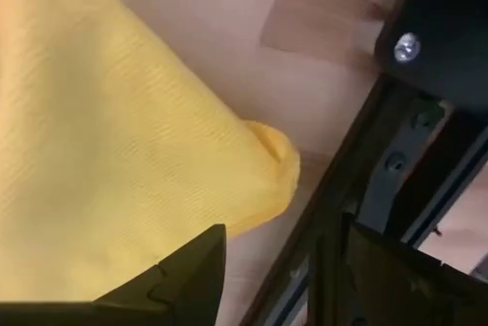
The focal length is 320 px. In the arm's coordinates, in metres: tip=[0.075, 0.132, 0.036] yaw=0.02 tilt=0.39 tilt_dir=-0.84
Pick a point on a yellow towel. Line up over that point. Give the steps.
Yellow towel: pixel (101, 159)
Spot straight below the gripper: (254, 164)
Error right in the picture ≈ -0.063 m
Error up in the picture ≈ 0.009 m
Picture right, in the arm's axes = (cos(yaw), sin(yaw)) = (cos(0.02), sin(0.02)) = (1.000, 0.020)
Picture up, in the arm's axes = (-sin(yaw), cos(yaw)) = (-0.020, 1.000)
Move = error right × picture right + error up × picture up = -0.063 × (1.000, 0.020) + 0.009 × (-0.020, 1.000) = (-0.063, 0.008) m
Goal = tip + move = (0.075, 0.132) + (-0.063, 0.008) = (0.012, 0.140) m
Distance to move = √((-0.063)² + 0.008²) = 0.064 m
Lined up before moving (within 0.02 m)? 0.064 ≥ 0.02, so no
